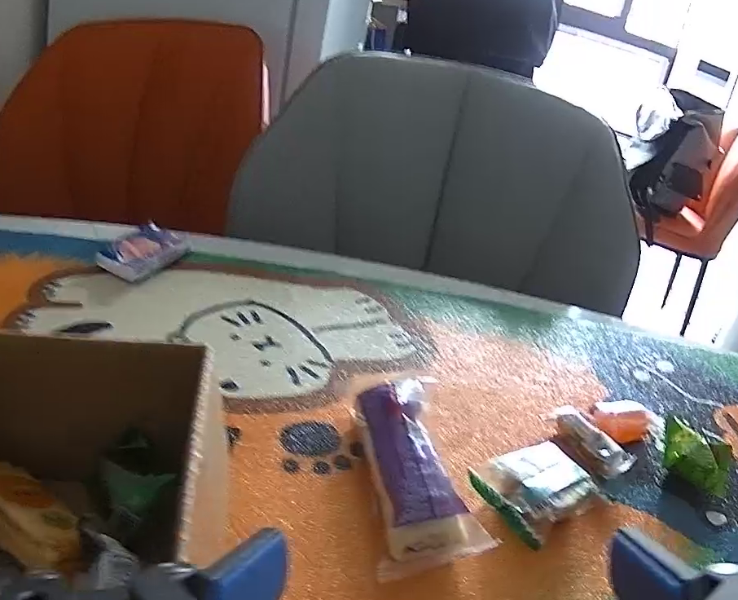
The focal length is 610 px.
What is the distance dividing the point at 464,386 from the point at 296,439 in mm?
135

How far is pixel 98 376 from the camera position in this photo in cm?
26.9

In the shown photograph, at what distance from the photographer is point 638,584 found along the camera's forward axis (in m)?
0.11

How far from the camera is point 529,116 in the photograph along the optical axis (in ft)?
2.29

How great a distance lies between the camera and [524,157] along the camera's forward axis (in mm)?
700

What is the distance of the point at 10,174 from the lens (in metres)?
0.83

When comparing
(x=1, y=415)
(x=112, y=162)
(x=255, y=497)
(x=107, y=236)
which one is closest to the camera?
(x=1, y=415)

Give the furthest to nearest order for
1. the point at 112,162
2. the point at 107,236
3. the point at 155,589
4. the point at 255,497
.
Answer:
the point at 112,162, the point at 107,236, the point at 255,497, the point at 155,589

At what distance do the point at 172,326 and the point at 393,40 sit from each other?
1.50 m

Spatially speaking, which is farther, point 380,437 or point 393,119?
point 393,119

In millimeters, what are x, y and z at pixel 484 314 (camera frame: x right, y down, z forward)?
(100, 12, 522)

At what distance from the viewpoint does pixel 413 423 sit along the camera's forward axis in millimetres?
344

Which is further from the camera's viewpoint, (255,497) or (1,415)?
(255,497)

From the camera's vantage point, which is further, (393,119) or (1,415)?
(393,119)

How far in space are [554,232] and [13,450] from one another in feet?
1.98

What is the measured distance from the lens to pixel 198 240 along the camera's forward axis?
0.57 m

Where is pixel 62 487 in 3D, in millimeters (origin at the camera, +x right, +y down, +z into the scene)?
(-172, 94, 291)

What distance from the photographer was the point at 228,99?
83.1cm

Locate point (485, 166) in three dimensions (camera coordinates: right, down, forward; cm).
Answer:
(13.7, -16.4, 71.6)

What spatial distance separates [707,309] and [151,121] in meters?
1.96

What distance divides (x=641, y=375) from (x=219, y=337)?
348mm

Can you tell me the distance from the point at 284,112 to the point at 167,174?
287mm

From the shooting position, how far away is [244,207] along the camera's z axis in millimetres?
675
